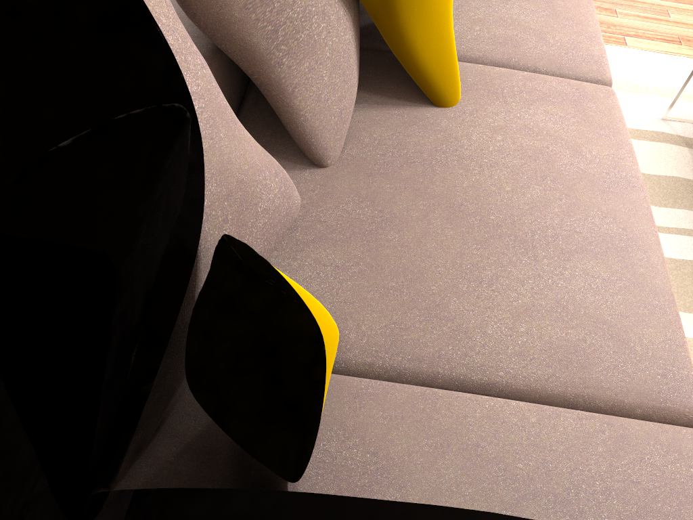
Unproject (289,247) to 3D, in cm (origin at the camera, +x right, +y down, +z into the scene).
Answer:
(-11, -2, 117)

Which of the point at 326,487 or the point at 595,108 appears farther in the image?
the point at 595,108

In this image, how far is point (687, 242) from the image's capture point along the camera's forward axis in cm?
206

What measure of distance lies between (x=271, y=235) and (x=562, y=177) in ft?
2.22

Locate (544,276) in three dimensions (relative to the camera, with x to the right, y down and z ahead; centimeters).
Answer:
(38, 3, 116)

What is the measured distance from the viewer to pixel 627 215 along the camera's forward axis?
4.28 ft

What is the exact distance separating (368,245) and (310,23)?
0.45m

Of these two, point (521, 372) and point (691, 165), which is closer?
point (521, 372)

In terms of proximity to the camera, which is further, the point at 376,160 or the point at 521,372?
the point at 376,160

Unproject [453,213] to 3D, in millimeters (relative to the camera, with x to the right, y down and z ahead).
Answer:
(219, -95, 1234)

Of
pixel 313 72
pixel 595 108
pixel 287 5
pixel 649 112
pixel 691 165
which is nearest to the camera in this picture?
pixel 287 5

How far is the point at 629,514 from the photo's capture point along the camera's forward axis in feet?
2.93

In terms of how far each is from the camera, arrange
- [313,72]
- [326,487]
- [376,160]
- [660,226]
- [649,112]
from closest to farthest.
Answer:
[326,487], [313,72], [376,160], [660,226], [649,112]

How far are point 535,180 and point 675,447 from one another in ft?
1.97

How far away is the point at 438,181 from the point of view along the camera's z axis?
129cm

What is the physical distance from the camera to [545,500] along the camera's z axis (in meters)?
0.89

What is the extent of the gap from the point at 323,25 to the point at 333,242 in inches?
17.3

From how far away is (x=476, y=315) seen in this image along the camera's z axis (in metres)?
1.10

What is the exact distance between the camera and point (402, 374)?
1.04 m

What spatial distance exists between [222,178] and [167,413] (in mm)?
379

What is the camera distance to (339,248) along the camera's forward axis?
1173 mm

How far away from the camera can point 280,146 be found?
4.43 ft

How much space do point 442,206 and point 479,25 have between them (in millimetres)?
776
